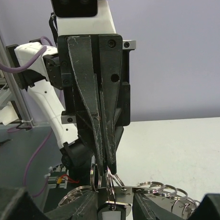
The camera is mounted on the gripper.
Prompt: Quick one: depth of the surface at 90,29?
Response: 169 mm

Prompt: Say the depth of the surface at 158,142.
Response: 669 mm

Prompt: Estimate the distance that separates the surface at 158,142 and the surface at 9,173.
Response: 510 mm

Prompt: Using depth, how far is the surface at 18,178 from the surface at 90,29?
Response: 579 mm

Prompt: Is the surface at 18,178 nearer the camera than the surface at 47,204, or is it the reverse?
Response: the surface at 47,204

